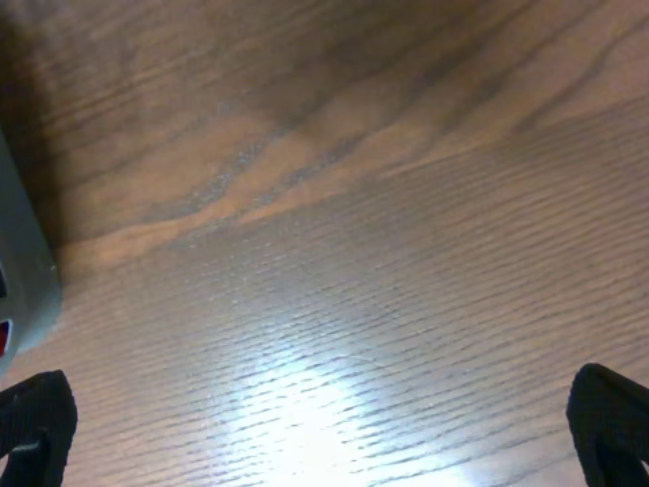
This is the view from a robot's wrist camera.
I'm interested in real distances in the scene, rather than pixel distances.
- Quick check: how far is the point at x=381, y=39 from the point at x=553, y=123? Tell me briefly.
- I get 0.089 metres.
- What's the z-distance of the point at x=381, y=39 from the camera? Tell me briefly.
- 0.207 metres, roughly.
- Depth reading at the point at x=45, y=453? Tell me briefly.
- Estimated at 0.083 metres.
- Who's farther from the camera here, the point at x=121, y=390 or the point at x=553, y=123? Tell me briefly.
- The point at x=121, y=390 sits farther back.
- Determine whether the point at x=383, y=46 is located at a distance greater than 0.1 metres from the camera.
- yes
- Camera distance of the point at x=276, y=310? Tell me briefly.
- Roughly 0.226 metres from the viewpoint.
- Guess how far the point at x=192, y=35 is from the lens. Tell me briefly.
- About 0.219 metres.
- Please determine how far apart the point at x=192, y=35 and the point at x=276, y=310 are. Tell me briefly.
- About 0.144 metres, straight-line.
